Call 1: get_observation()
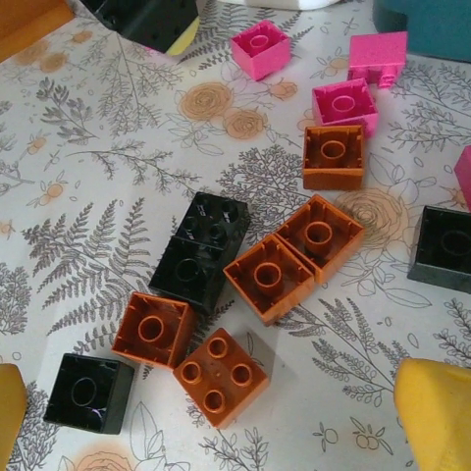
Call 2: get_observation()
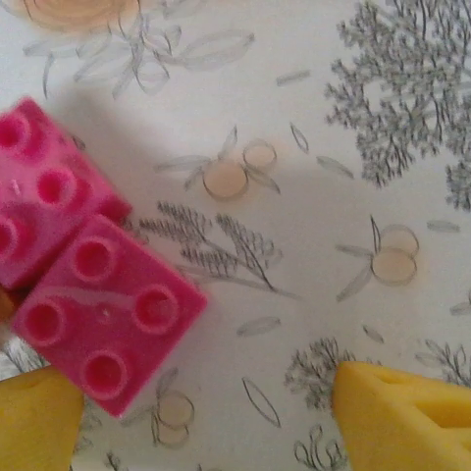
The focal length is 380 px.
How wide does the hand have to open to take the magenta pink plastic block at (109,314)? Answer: About 3.1 centimetres.
